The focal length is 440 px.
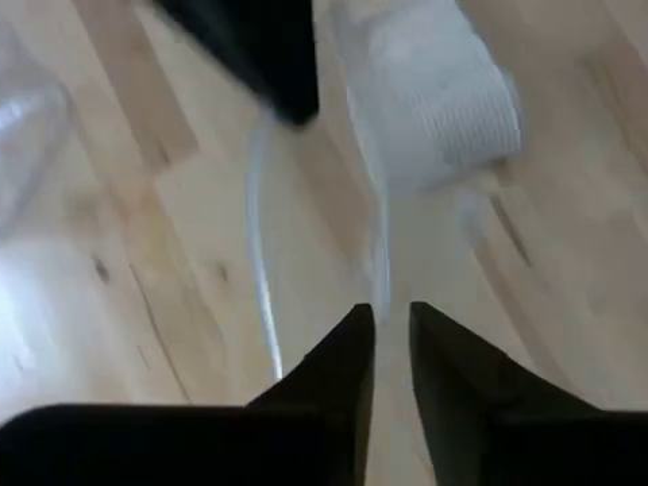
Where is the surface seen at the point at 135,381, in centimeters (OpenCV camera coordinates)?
(-13.7, 10.1, 32.5)

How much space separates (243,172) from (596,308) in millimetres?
236

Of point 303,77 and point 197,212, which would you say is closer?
point 303,77

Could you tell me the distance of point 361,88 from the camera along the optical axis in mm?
281

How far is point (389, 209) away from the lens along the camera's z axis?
0.27 m

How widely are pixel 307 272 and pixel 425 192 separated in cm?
9.2

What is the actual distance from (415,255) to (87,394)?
267 millimetres

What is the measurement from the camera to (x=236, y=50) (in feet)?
0.40

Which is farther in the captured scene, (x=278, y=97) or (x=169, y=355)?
(x=169, y=355)

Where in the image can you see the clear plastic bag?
(321,231)

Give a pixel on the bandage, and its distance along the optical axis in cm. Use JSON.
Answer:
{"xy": [442, 101], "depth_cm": 23.0}

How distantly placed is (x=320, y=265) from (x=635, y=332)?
0.19m

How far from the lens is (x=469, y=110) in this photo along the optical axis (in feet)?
0.74

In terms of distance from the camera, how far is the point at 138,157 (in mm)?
330

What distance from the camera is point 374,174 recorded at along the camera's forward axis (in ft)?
0.91

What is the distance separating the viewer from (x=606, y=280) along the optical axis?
0.24m

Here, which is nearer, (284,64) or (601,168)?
(284,64)

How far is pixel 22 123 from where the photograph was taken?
1.186 feet

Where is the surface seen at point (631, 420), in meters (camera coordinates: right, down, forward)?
(0.025, 0.015, 0.034)
